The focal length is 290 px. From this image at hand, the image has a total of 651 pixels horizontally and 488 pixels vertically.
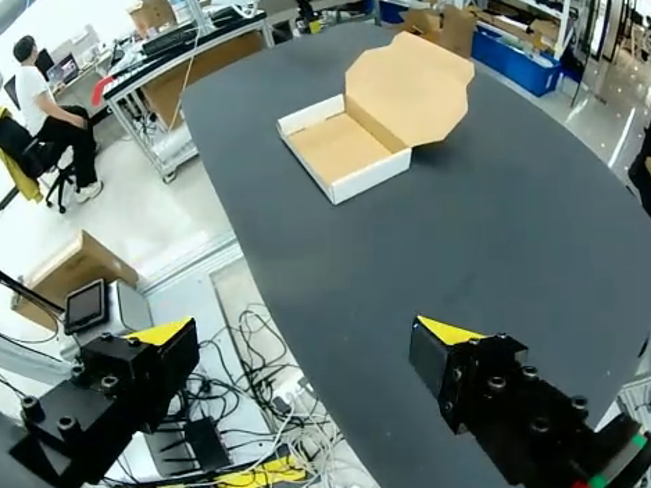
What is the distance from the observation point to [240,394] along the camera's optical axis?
89.4 cm

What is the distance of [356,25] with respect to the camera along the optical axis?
81.3 centimetres

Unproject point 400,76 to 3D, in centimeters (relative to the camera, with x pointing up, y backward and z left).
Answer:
(28.5, -43.5, -13.4)

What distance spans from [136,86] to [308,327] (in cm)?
145.9

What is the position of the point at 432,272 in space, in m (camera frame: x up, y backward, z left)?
(-0.037, -0.351, -0.134)

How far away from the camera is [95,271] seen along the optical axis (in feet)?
3.253

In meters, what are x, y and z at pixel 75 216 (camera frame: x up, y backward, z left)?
(0.168, -1.634, 1.912)

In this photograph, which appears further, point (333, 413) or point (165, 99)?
point (165, 99)

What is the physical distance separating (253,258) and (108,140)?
110.44 inches

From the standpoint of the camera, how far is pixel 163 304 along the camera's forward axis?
1113 millimetres

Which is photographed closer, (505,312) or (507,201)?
(505,312)

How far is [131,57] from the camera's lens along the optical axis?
115.7 cm

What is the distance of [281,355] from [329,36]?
1.111m

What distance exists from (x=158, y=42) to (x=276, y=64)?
0.953 metres

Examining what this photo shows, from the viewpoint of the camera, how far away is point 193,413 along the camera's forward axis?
2.803 ft

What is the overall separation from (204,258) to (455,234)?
3.768 feet

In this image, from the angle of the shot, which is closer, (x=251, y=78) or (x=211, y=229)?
(x=251, y=78)

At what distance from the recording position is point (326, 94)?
0.577m

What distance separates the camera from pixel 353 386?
0.296 m

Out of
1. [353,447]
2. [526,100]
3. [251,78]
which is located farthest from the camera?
[251,78]

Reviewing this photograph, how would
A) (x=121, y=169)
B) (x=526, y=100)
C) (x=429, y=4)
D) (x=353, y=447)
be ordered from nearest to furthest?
1. (x=353, y=447)
2. (x=526, y=100)
3. (x=121, y=169)
4. (x=429, y=4)

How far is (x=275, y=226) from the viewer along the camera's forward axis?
1.366 ft

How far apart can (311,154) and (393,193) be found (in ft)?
0.526
